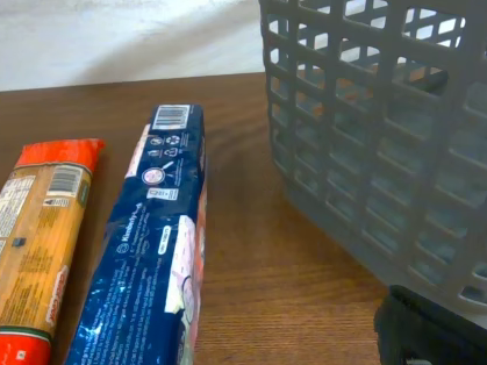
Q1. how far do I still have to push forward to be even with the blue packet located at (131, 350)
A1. about 52 mm

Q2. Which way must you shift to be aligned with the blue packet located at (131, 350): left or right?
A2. left

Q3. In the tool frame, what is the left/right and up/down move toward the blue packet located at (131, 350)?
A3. left 26 mm / down 78 mm

